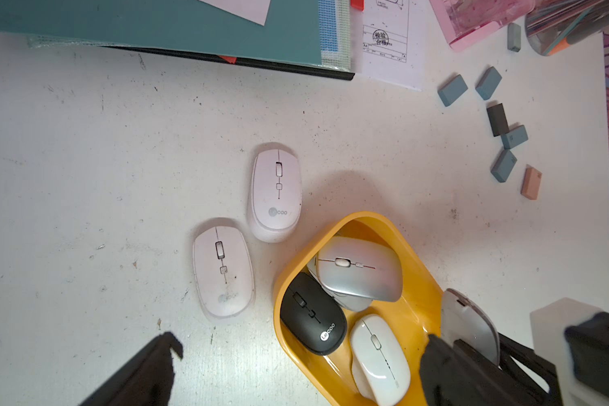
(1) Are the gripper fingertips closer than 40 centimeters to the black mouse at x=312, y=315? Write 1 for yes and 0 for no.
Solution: 1
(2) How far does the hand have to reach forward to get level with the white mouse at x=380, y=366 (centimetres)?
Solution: 14.2 centimeters
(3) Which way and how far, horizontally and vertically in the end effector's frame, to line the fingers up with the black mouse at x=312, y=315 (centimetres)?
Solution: Right 1.9 centimeters; down 15.8 centimeters
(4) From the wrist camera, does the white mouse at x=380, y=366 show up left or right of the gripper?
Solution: Right
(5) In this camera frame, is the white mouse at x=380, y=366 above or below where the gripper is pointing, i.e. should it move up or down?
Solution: Down
